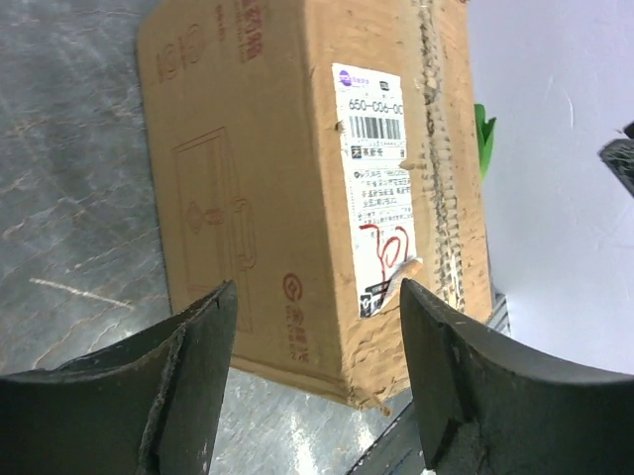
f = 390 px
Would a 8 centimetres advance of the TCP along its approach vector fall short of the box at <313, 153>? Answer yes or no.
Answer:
no
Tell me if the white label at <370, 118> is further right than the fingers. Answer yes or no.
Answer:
yes
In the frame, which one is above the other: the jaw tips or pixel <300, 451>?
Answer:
In the frame, the jaw tips are above pixel <300, 451>.
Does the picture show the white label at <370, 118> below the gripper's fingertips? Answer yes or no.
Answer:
No.
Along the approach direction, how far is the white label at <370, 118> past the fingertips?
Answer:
About 9.8 centimetres, forward only.
